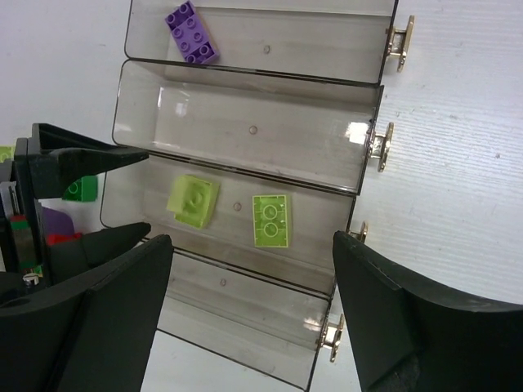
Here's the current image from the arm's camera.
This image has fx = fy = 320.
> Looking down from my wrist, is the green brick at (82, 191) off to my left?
yes
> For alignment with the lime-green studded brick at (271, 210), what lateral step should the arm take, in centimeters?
For the lime-green studded brick at (271, 210): 1.4 centimeters to the right.
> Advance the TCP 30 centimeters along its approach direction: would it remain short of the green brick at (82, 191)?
no
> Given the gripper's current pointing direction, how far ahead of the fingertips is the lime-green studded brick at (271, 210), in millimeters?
Roughly 100 millimeters ahead of the tips.
